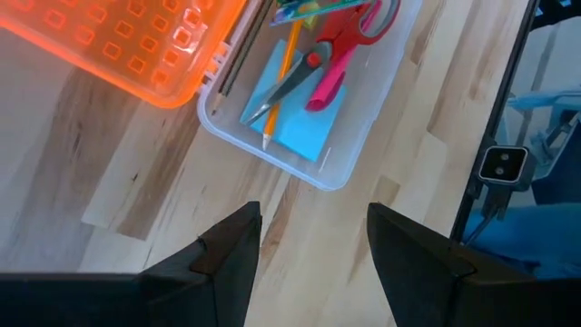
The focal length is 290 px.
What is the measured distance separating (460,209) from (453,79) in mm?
158

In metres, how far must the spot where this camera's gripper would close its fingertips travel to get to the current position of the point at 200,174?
0.148

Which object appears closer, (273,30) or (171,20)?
(171,20)

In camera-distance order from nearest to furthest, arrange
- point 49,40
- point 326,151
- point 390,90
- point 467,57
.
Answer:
point 49,40 < point 326,151 < point 390,90 < point 467,57

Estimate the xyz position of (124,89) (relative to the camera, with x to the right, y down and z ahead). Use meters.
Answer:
(-0.118, -0.054, 0.205)

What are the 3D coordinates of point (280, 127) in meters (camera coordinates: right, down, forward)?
(-0.010, -0.032, 0.243)

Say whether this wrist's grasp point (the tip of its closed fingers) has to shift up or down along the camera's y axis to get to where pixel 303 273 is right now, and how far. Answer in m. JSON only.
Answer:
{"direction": "down", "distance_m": 0.081}

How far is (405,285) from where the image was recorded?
79 millimetres

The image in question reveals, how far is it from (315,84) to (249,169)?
93mm

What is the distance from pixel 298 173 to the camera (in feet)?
0.802

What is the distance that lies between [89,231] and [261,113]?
0.489ft

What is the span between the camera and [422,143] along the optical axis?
0.329 meters

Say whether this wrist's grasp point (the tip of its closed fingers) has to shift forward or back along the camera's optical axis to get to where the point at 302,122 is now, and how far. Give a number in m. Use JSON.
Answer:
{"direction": "forward", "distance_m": 0.142}

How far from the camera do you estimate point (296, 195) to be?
26.7cm

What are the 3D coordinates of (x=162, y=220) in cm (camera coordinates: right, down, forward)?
(-9.9, 4.1, 22.2)

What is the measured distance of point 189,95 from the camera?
0.641 ft

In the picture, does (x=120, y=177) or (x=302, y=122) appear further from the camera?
(x=302, y=122)

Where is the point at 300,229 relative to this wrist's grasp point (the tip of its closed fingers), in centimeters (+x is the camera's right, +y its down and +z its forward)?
(-0.3, 3.9, 16.1)

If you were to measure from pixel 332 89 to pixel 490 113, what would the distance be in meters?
0.254

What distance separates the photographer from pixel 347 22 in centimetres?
25.3

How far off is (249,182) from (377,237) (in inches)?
6.49

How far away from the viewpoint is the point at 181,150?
224mm

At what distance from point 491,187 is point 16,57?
1.471 ft

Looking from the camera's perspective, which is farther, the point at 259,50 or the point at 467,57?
the point at 467,57

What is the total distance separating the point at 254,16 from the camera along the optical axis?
234 millimetres

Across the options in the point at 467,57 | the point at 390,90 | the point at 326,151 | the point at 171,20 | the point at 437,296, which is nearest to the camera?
the point at 437,296

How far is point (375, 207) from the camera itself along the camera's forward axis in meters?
0.102
